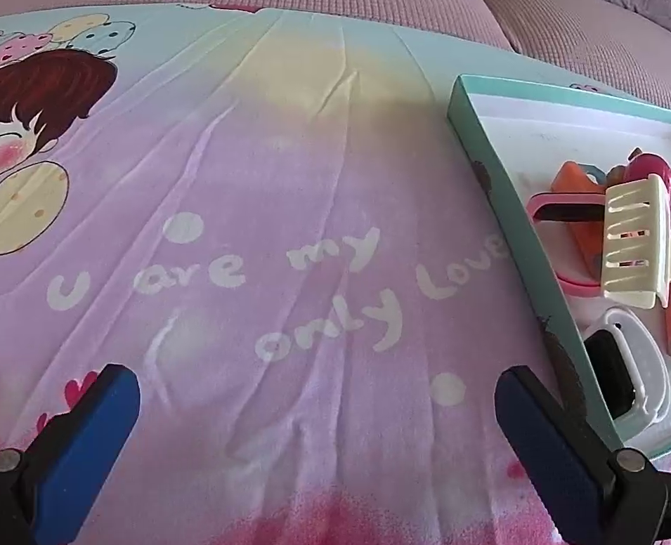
### Find the depth of the spot at pixel [453, 107]. Use a full sentence.
The scene depth at the spot at pixel [453, 107] is 24.5 cm.

### Can you see whether the spot at pixel [420, 384] or the spot at pixel [531, 128] is farther from the camera? Use a full sentence.
Seen from the camera, of the spot at pixel [420, 384] and the spot at pixel [531, 128] the further one is the spot at pixel [531, 128].

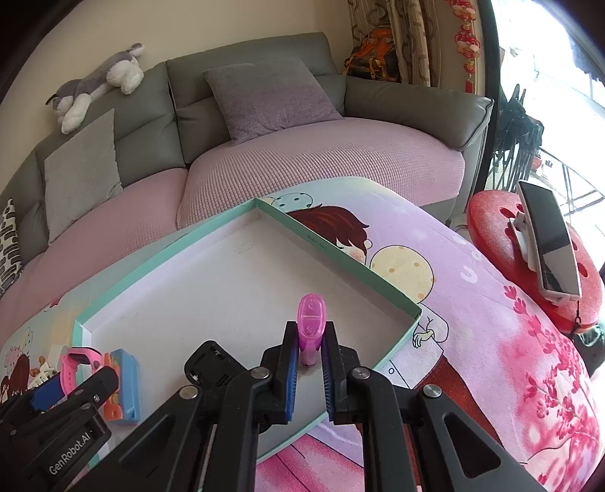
### Find the depth of the spot at pixel [427, 106]. Use a full sentence.
The scene depth at the spot at pixel [427, 106] is 56.5 cm.

### Can you see whether the spot at pixel [132, 330] or the spot at pixel [473, 311] is farther from the camera? Use a full sentence.
Seen from the camera, of the spot at pixel [132, 330] and the spot at pixel [473, 311] the further one is the spot at pixel [132, 330].

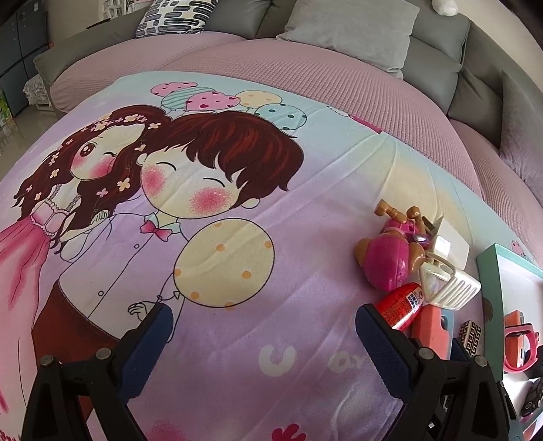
### Find the depth of the spot at pixel [275, 215]. Use a full sentence.
The scene depth at the spot at pixel [275, 215] is 16.2 cm.

### Can you see whether the spot at pixel [323, 123] or the spot at pixel [244, 315] is farther from the camera? Use a full sentence.
Seen from the camera, of the spot at pixel [323, 123] and the spot at pixel [244, 315] the further one is the spot at pixel [323, 123].

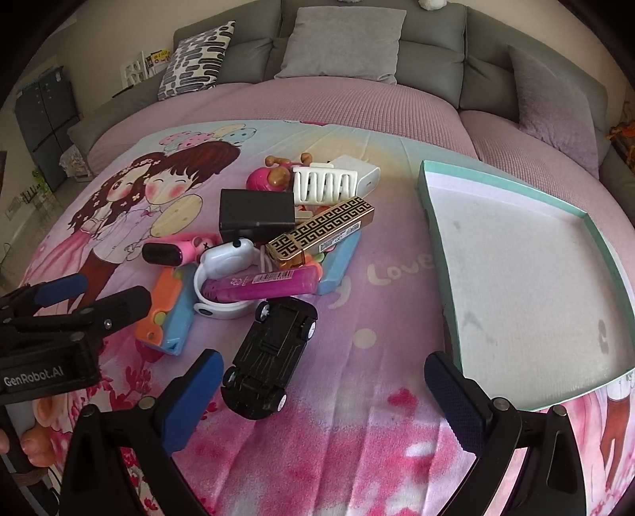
### Find the depth of the spot at pixel [299, 460]. Use a full sentence.
The scene depth at the spot at pixel [299, 460] is 10.7 cm.

### Can you see whether the spot at pixel [449, 319] or the spot at pixel [341, 457] is farther from the camera? Use a full sentence.
Seen from the camera, of the spot at pixel [449, 319] and the spot at pixel [341, 457] the further one is the spot at pixel [449, 319].

